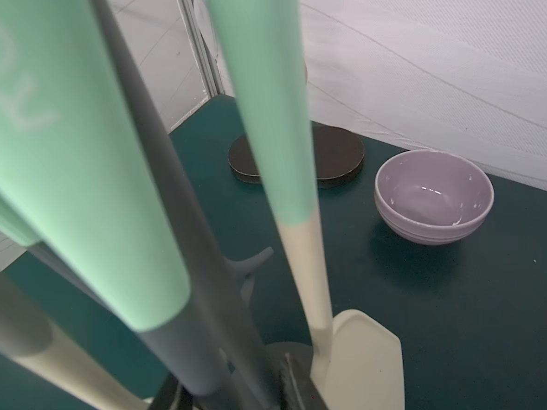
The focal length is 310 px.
the purple bowl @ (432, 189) lateral offset from the gripper axis: Right 255 mm
depth reading for the purple bowl: 402 mm
